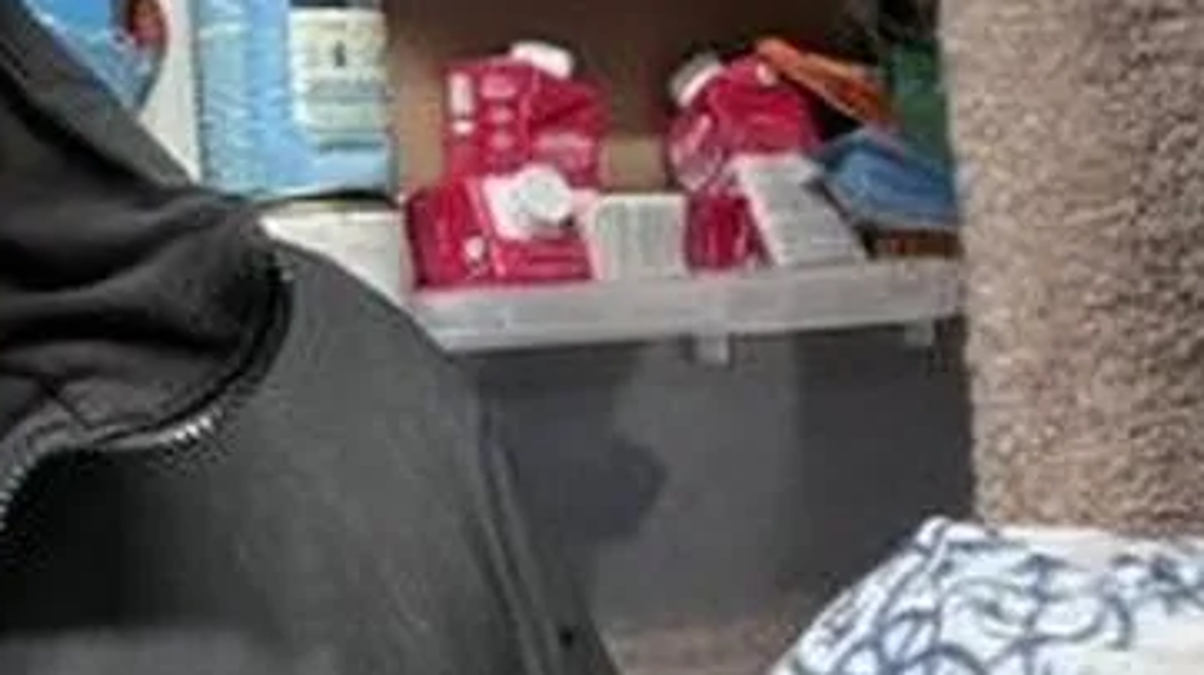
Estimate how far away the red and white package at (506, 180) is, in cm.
167.6
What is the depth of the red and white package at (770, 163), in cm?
171.6
